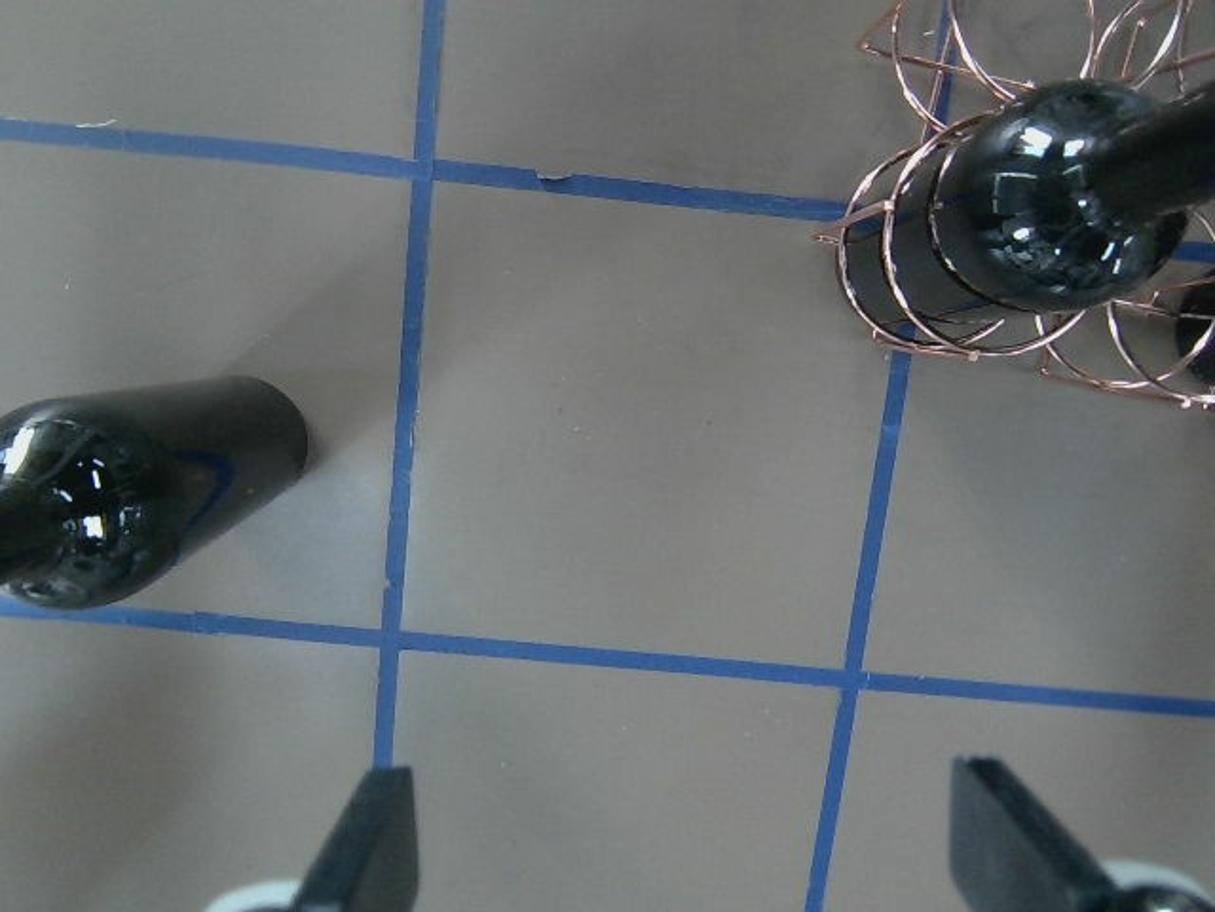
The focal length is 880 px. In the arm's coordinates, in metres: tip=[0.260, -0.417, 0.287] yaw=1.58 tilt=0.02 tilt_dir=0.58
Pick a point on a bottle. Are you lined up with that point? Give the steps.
Bottle: at (120, 483)
Spot straight below the gripper: (629, 505)
Offset right in the image ≈ -0.169 m
Offset up in the image ≈ 0.039 m
Image right, in the arm's axes = (cos(yaw), sin(yaw)) = (cos(1.58), sin(1.58)) = (-0.009, 1.000)
Image up, in the arm's axes = (-sin(yaw), cos(yaw)) = (-1.000, -0.009)
Move = offset right × image right + offset up × image up = -0.169 × (-0.009, 1.000) + 0.039 × (-1.000, -0.009) = (-0.037, -0.169) m
New position = tip + move = (0.260, -0.417) + (-0.037, -0.169) = (0.223, -0.586) m
Distance to move = √((-0.037)² + (-0.169)²) = 0.173 m
Lined up (within 0.02 m)? 0.173 ≥ 0.02, so no
